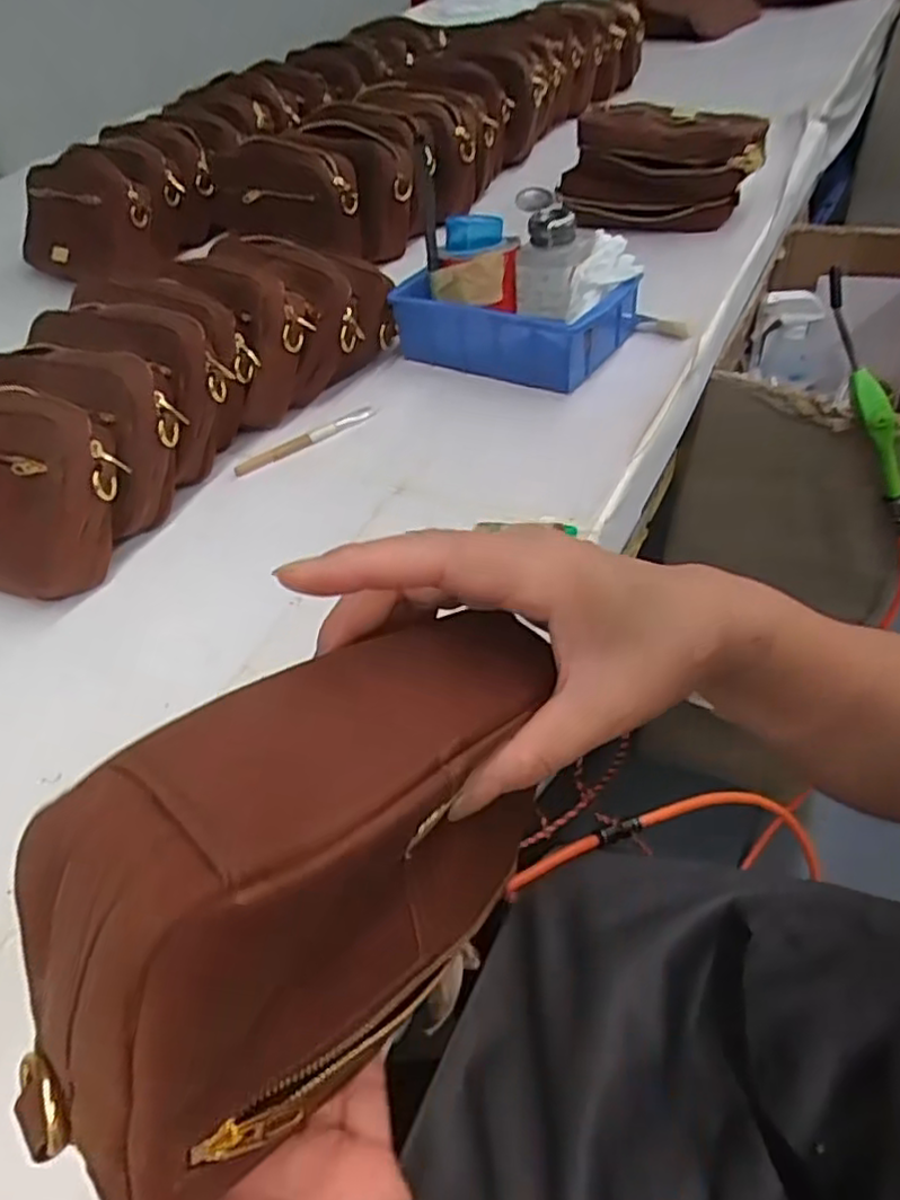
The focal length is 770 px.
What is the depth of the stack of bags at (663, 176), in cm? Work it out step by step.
Edge pixels: (577, 138), (764, 160)
Actual size ~ 21.1 cm
Apparent size = sqrt((764 - 577)**2 + (160 - 138)**2) = 188 px
Depth = focal length * actual size / apparent size = 770 * 21.1 / 188 = 86.4 cm
